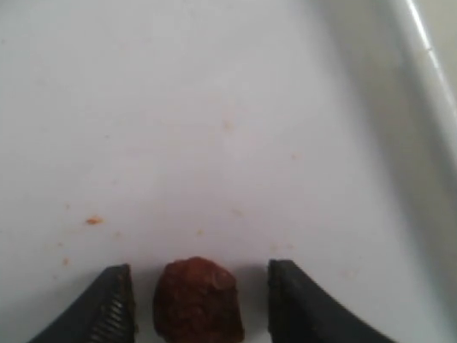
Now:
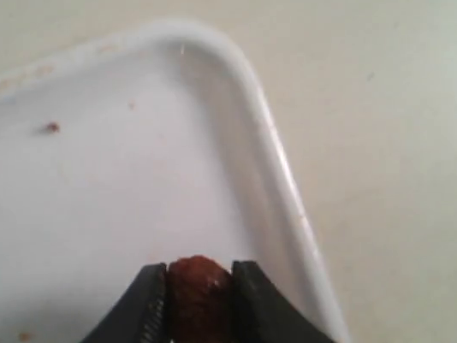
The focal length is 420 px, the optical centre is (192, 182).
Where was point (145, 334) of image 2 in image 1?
on the gripper
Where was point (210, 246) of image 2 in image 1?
[291, 113]
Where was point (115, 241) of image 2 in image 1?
[174, 115]
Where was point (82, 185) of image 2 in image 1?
[127, 47]
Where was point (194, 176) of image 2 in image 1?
[266, 23]
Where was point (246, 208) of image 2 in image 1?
[337, 59]
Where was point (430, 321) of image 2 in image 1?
out of view
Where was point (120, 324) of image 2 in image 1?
on the gripper
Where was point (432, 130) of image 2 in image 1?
out of view
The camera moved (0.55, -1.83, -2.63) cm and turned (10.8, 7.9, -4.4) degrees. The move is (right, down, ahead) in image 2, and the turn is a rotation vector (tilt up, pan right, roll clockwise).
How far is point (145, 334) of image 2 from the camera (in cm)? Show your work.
Match in image 1: it moves with the camera, so can't triangulate
Depth ~ 8.3 cm
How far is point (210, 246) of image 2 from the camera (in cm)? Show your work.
Match in image 1: (291, 113)
Lens distortion: small
With the camera's turn undone = (291, 113) rotated by (-10.8, -7.9, 4.4) degrees = (232, 199)
Shift in y = 199 - 246 = -47 px
Pixels from centre = 199 - 182 = 17 px
Depth = (focal length * move down - pixels from centre * move ahead) / shift = (420 * (-1.83) - 17 * (-2.63)) / (-47) = (-768.6 - (-44.71)) / (-47) = -723.89 / (-47) = 15.4 cm
